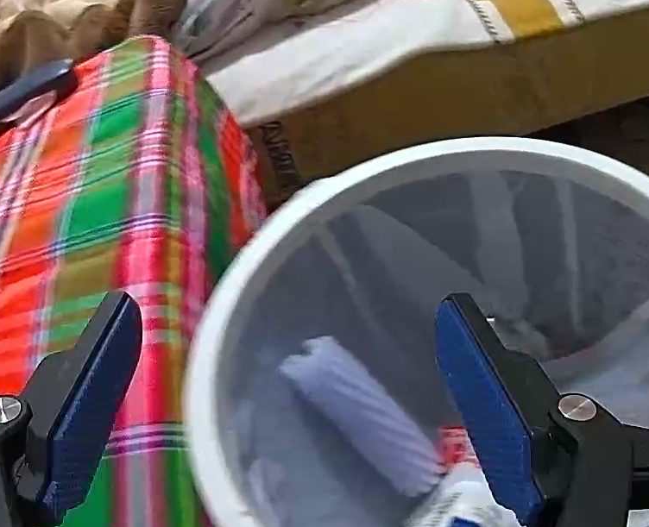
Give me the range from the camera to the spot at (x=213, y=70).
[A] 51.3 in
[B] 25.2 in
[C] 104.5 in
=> [B]
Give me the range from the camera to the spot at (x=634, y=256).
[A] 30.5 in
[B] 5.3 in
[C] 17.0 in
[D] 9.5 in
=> [D]
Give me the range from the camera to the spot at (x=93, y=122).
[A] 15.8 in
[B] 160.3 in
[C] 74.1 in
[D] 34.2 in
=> [A]
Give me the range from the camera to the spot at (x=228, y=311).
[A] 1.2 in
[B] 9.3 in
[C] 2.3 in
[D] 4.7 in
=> [B]
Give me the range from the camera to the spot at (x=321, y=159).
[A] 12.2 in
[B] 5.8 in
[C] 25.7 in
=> [C]
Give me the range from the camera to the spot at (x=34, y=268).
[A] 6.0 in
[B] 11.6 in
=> [B]
